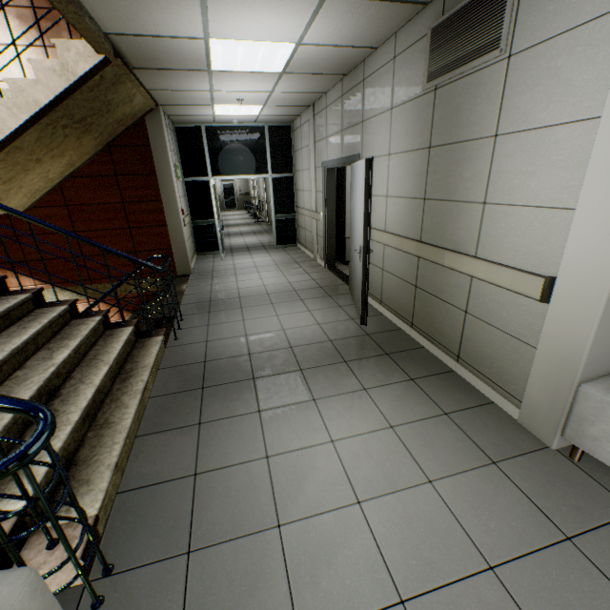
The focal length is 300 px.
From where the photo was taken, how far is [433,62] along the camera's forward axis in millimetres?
2814

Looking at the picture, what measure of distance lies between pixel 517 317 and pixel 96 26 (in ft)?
15.0

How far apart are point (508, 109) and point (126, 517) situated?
3733 millimetres

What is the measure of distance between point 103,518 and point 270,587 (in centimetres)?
108

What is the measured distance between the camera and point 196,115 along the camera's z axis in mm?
6789

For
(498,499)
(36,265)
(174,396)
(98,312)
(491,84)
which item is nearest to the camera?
(498,499)

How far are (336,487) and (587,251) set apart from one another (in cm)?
210

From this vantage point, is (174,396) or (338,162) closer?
(174,396)

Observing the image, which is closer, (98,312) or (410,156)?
(410,156)

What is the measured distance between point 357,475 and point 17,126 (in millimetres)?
4851

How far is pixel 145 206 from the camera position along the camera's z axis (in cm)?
627

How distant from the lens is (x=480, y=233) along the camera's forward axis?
2.58 m

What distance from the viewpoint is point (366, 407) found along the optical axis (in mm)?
2662

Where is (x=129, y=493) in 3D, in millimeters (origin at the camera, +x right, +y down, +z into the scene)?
(-1158, 1239, 2008)

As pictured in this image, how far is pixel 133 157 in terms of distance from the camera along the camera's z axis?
19.4 feet

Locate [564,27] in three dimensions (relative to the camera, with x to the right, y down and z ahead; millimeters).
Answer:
(1522, -1628, 1787)

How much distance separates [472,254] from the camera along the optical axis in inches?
106

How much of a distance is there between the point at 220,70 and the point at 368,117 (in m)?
2.10

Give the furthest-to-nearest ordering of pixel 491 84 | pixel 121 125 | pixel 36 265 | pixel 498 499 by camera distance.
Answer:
pixel 36 265
pixel 121 125
pixel 491 84
pixel 498 499

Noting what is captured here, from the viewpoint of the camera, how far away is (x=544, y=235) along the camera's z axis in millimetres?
2061

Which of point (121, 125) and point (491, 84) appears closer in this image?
point (491, 84)

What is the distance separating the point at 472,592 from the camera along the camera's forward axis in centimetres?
146

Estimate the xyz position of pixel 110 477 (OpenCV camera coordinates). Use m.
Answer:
(-1.23, 1.09, 1.92)
